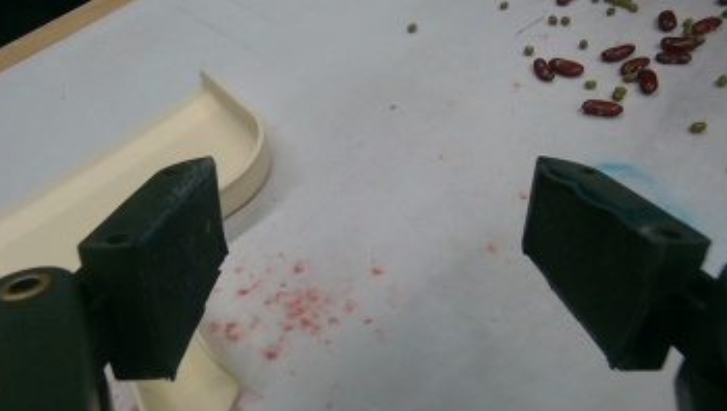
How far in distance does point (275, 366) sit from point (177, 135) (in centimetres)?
14.9

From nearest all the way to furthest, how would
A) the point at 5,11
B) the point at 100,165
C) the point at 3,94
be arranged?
1. the point at 100,165
2. the point at 3,94
3. the point at 5,11

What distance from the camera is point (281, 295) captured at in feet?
0.588

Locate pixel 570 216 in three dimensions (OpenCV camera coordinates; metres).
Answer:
(0.042, 0.002, 0.094)

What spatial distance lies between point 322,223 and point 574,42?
168 mm

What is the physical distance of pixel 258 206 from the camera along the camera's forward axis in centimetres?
21.0

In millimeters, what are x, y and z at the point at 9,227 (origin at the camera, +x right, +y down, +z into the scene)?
(-184, 11, 227)

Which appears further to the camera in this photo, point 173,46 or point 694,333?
point 173,46

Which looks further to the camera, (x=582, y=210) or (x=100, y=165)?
(x=100, y=165)

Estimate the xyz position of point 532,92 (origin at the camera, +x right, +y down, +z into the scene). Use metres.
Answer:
(0.084, -0.056, 0.227)

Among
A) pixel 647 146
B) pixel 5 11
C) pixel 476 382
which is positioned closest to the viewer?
pixel 476 382

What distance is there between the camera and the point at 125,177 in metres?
0.235

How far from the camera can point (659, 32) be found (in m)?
0.238

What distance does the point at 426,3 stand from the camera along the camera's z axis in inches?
11.53

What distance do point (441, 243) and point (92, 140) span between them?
216 millimetres

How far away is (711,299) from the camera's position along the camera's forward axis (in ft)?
0.239

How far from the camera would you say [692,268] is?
2.91 inches

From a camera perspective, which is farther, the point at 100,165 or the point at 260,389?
the point at 100,165

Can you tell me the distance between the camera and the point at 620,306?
8.1 centimetres

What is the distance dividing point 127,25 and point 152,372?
1.141 ft

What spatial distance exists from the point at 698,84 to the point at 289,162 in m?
0.195

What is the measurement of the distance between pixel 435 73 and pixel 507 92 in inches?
1.62

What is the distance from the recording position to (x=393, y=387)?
0.151 m
